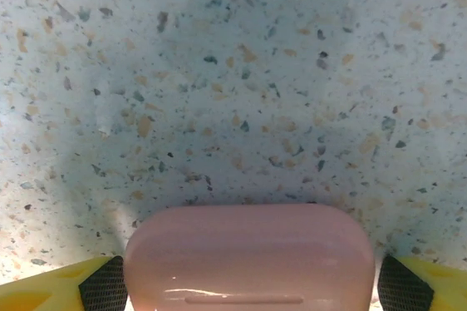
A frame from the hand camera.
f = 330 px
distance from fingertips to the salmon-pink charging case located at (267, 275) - 1.8 cm.
